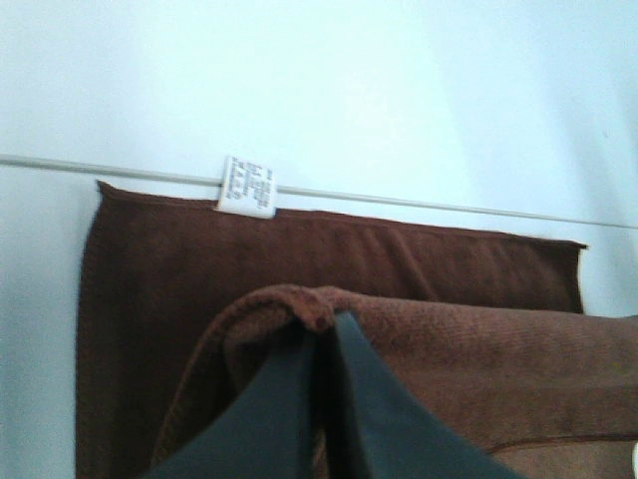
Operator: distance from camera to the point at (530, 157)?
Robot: ~0.392 metres
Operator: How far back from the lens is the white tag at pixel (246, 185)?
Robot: ~0.240 metres
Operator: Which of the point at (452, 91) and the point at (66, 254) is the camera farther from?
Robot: the point at (452, 91)
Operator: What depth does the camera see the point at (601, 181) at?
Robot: ~0.443 metres
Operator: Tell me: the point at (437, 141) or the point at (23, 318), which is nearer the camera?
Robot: the point at (23, 318)
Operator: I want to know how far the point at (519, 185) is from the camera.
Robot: ~0.370 metres
